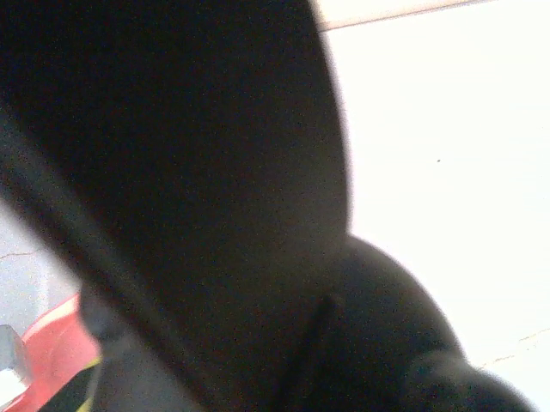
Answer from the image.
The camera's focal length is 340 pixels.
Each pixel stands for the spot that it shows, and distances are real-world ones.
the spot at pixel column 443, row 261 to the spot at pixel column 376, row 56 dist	0.26 m.
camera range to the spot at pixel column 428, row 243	0.28 m.
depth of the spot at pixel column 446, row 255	0.27 m.
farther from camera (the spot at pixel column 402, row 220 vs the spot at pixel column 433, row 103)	The spot at pixel column 433, row 103.
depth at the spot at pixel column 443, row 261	0.27 m.
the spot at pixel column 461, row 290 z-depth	0.26 m.
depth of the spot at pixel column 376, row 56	0.40 m.
